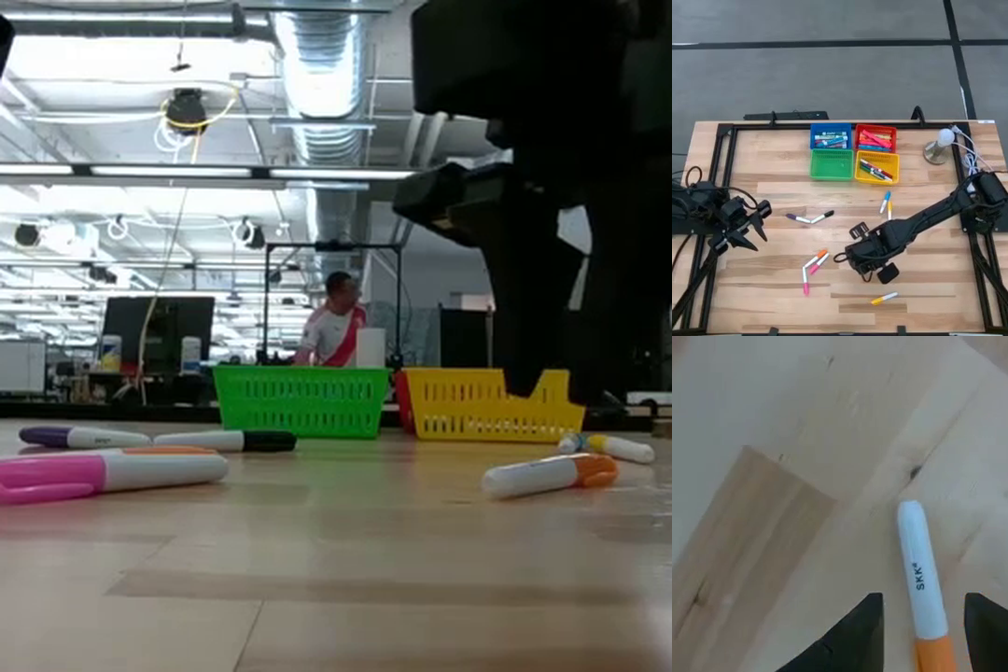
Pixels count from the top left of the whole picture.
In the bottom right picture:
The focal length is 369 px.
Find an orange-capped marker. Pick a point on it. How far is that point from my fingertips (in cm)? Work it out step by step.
Where the fingertips would meet: pixel (924, 604), depth ≈ 10.9 cm
Orange-capped marker: pixel (924, 619), depth ≈ 13.7 cm
Ahead = object depth - fingertip depth = 13.7 - 10.9 = 2.8 cm
Right of the fingertips ≈ 0.3 cm
Down from the fingertips ≈ 1.0 cm
Total distance = √(ahead² + right² + down²) = √(2.8² + 0.3² + 1.0²) = 3.0 cm
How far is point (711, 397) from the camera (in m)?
0.127
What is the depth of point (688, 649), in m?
0.138
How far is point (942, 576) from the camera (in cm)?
14.3
